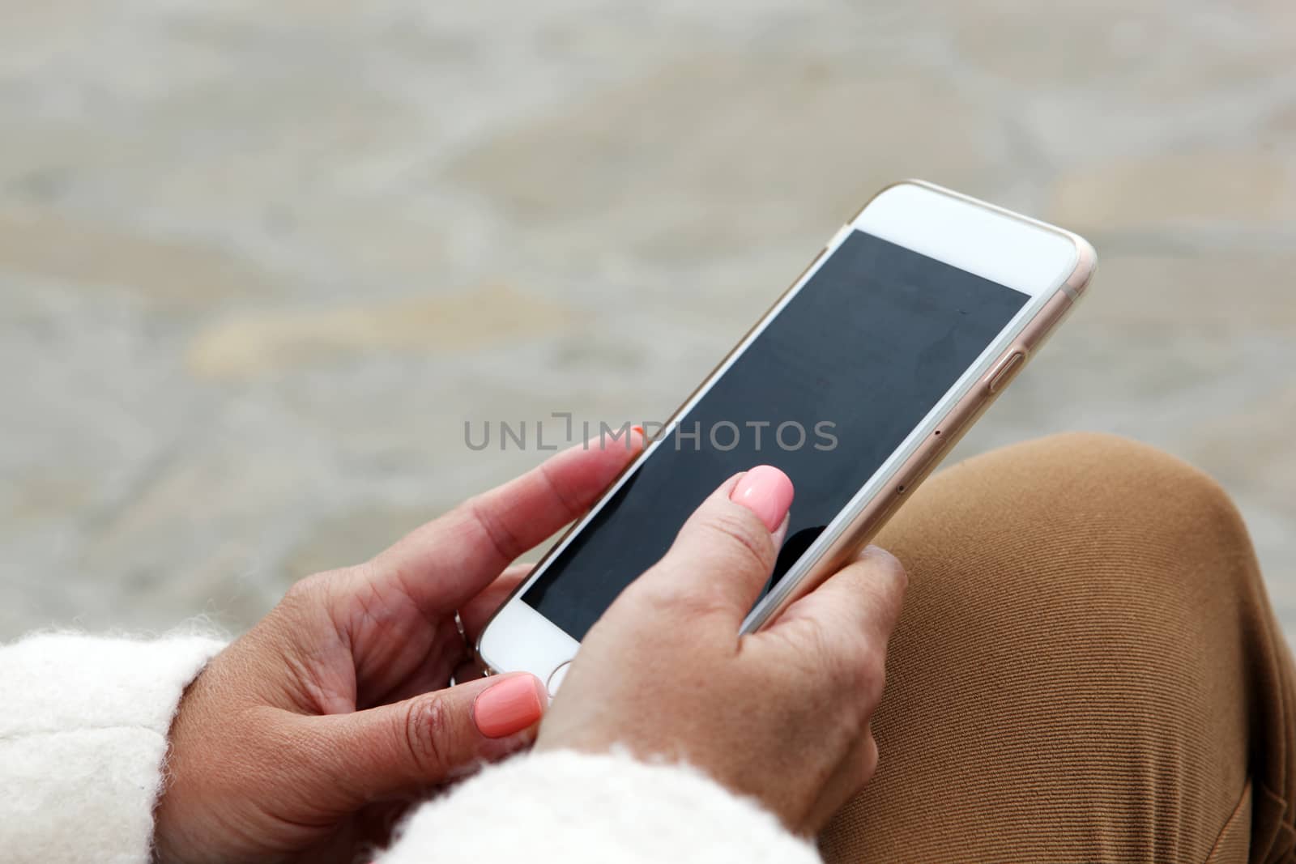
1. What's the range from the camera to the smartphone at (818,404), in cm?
Around 33.3cm.
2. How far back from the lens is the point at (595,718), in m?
Around 0.261m.
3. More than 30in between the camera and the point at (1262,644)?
No.
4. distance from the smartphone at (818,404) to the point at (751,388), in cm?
Around 1.7cm.
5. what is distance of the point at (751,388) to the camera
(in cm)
Around 34.5cm.
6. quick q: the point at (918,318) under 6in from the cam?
No.
